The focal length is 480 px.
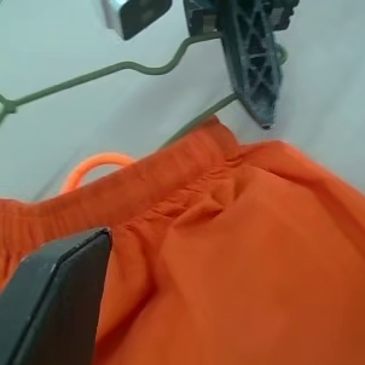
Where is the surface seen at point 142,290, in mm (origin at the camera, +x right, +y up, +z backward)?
(-21, -56, -249)

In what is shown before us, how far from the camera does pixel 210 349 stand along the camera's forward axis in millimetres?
222

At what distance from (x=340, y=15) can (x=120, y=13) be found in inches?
7.83

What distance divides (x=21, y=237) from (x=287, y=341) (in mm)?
155

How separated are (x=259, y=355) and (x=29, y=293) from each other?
0.16 metres

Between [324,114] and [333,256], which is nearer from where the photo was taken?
[333,256]

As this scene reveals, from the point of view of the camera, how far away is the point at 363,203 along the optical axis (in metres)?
0.24

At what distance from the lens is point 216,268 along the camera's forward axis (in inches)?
9.60

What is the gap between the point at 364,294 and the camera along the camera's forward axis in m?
0.22

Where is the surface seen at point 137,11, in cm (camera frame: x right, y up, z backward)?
(-2.6, 10.0, -29.2)

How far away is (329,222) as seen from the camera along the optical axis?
246 mm

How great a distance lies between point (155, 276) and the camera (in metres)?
0.26

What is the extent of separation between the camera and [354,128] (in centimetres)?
30.9

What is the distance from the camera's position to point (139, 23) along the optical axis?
0.986 feet

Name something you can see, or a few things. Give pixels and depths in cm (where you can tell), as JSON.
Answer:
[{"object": "thin olive-grey wire hanger", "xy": [66, 82]}, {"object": "shorts", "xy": [234, 330], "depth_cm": 22.3}]

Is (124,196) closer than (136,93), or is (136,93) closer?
(124,196)

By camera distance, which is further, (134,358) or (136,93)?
(136,93)

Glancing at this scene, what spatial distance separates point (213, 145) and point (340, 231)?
0.295 ft
